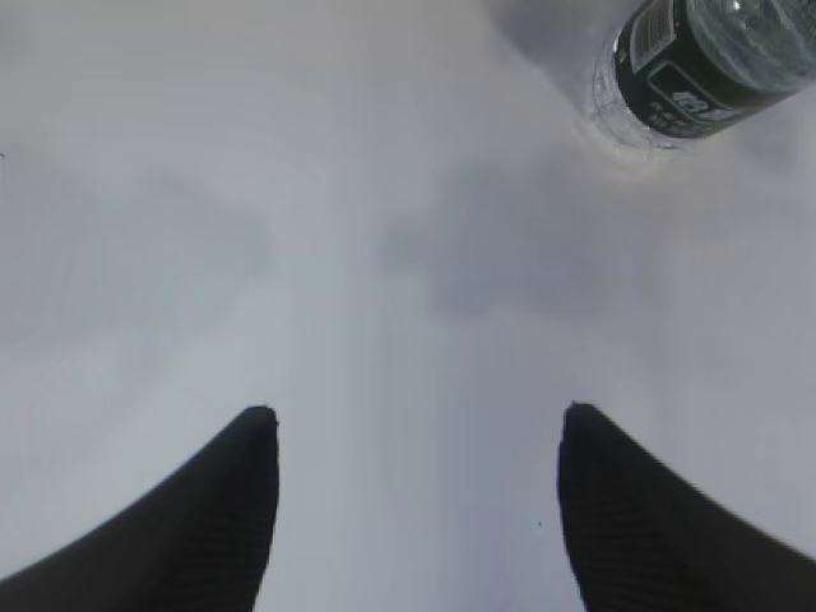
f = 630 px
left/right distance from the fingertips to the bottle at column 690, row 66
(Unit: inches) 3.5 inches right
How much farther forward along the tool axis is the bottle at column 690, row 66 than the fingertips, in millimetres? 120 millimetres
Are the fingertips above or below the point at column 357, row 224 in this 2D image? below
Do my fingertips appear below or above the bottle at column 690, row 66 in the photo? below
